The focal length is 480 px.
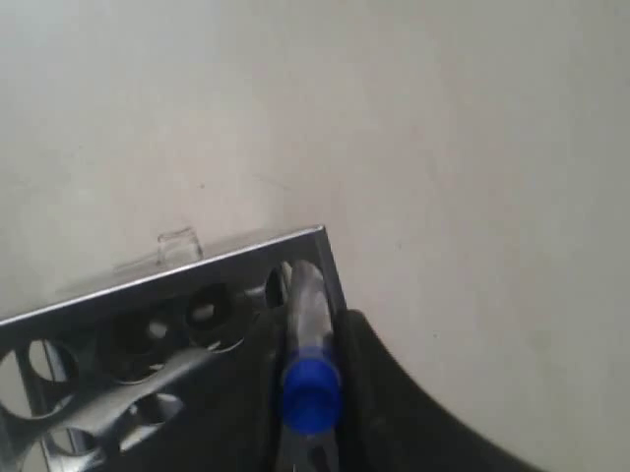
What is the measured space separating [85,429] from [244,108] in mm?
162

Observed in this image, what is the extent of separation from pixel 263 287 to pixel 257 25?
0.157 m

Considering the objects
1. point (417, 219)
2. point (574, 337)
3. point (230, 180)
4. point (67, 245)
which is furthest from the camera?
point (574, 337)

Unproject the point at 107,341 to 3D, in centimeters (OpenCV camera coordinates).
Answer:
(-6.1, 3.8, 14.6)

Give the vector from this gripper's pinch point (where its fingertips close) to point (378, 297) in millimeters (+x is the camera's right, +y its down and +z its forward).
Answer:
(36, 13, 142)

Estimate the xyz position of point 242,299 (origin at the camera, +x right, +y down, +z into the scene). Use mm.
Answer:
(-23, 27, 157)

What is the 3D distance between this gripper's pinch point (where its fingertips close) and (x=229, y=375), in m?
0.038

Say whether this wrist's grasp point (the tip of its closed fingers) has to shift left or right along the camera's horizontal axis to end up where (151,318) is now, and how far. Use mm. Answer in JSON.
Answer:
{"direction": "left", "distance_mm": 49}

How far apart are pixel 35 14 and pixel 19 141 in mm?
60

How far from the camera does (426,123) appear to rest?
0.279 metres

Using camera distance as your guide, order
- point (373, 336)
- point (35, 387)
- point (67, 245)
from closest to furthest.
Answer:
point (373, 336) → point (35, 387) → point (67, 245)

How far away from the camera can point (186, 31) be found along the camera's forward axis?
244 millimetres

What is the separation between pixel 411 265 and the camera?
0.269 m

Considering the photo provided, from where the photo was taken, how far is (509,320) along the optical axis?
0.284 metres

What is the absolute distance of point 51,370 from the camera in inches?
5.71

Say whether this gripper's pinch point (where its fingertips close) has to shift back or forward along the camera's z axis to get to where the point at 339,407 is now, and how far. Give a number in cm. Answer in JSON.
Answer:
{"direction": "back", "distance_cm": 3.2}

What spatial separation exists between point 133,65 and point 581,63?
272 millimetres

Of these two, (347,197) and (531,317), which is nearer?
(347,197)

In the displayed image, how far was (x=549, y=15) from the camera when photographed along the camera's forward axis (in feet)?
1.017

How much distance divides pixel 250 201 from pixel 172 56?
0.265 feet

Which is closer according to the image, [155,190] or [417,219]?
[155,190]

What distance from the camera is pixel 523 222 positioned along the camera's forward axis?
292 millimetres

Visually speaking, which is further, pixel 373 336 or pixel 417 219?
pixel 417 219

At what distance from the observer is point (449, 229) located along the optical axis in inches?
10.94

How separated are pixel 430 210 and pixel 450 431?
8.40 inches

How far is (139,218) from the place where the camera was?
9.08 inches

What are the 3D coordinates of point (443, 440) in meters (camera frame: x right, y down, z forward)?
(0.018, 0.031, 0.067)
